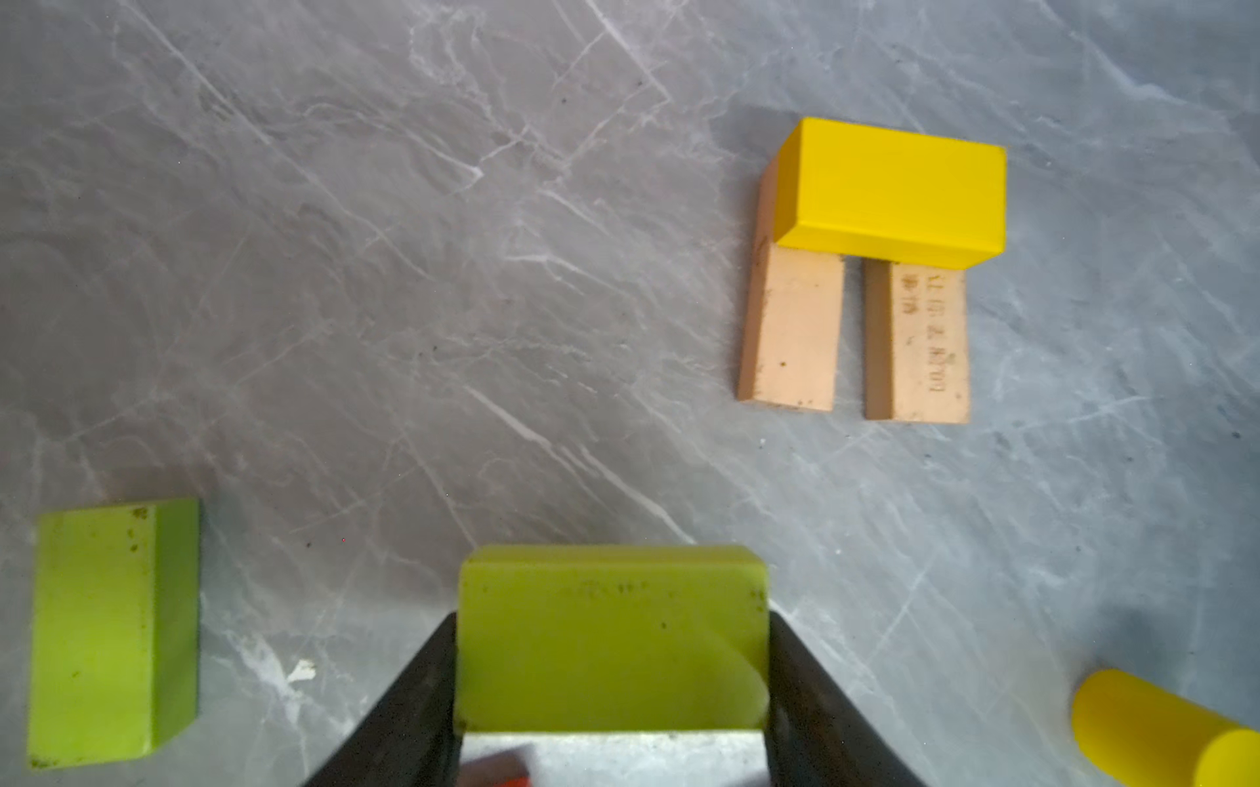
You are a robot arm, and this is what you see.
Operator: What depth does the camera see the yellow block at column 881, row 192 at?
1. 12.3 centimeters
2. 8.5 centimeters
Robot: 1.
